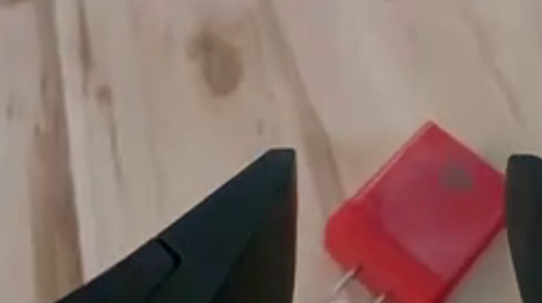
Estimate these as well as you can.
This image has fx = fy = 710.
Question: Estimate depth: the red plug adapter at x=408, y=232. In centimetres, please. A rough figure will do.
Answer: 23

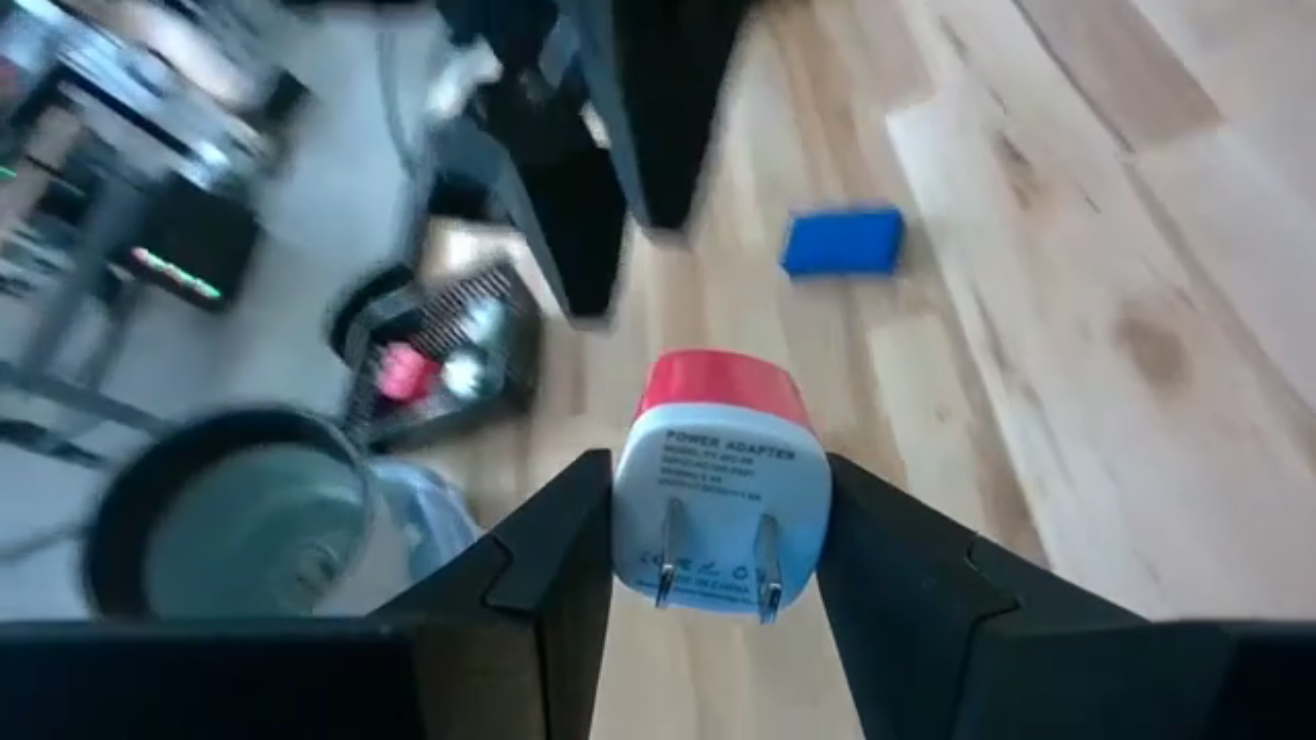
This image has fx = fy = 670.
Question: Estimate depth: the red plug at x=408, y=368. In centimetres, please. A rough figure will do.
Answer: 48

